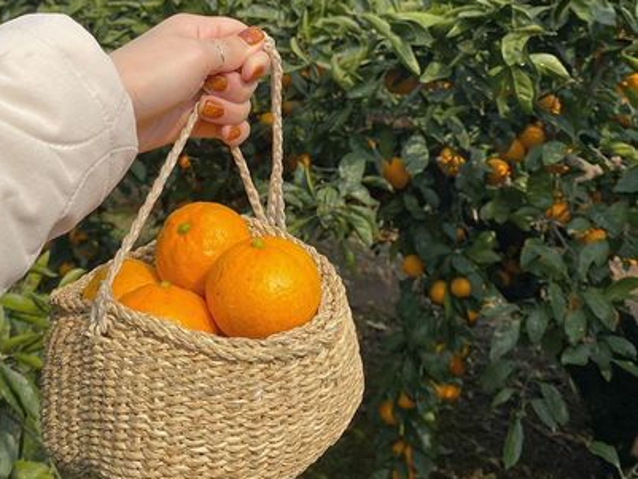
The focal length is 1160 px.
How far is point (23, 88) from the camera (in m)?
0.68
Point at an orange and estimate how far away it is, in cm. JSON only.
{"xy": [263, 287], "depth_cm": 76.7}
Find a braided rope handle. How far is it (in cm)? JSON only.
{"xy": [171, 164], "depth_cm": 76.9}
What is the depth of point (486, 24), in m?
1.09
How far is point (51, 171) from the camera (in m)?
0.68
